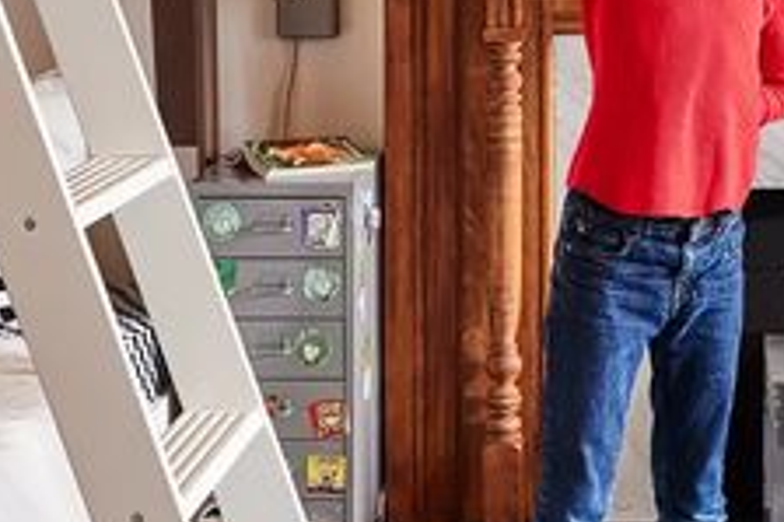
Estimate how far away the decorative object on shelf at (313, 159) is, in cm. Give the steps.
Endpoints: (241, 169), (369, 152)
Actual size ≈ 24.2 cm
Size in the image = sqrt((369 - 241)^2 + (169 - 152)^2) = 129 px
Focal length ≈ 2520 px
Distance from the camera = focal length * actual size / size in the image = 2520 * 24.2 / 129 = 472.7 cm
